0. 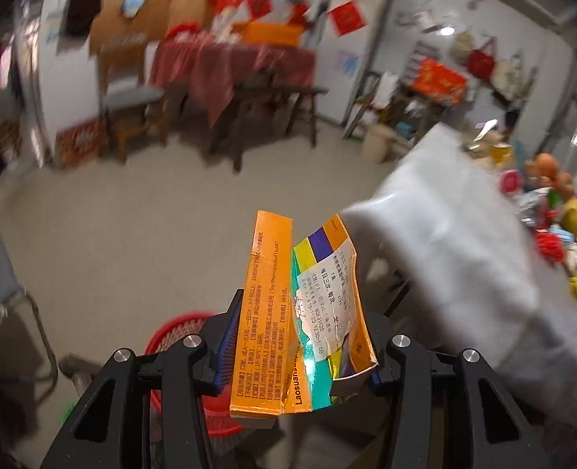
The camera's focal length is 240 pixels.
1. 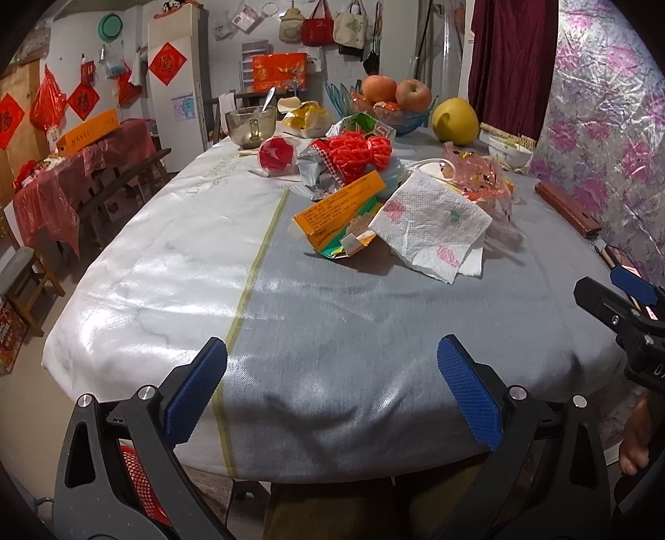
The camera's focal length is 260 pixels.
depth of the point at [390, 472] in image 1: 0.4 feet
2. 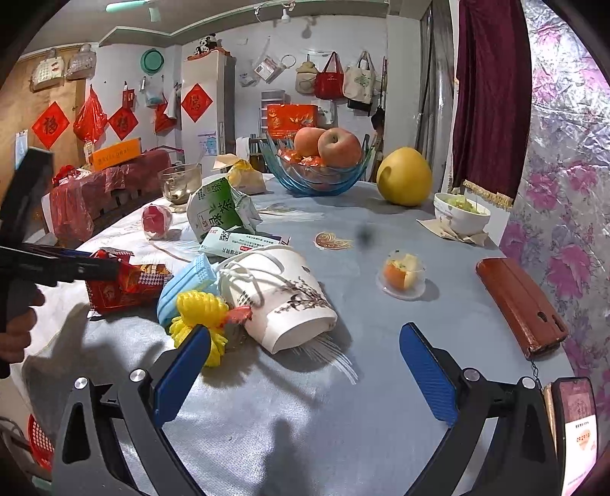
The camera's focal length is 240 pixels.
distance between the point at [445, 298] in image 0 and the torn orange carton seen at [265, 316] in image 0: 0.5 feet
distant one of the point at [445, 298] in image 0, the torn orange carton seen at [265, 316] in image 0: The point at [445, 298] in image 0
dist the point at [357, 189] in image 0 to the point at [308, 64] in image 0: 3.3 feet
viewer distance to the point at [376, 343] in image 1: 0.5 feet
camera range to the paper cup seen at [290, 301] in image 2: 0.5 feet
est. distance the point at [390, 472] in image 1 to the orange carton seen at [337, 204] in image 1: 0.7 feet
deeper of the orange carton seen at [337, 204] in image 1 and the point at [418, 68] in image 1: The point at [418, 68] in image 1
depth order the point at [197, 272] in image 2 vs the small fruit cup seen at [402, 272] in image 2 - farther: The small fruit cup seen at [402, 272] in image 2
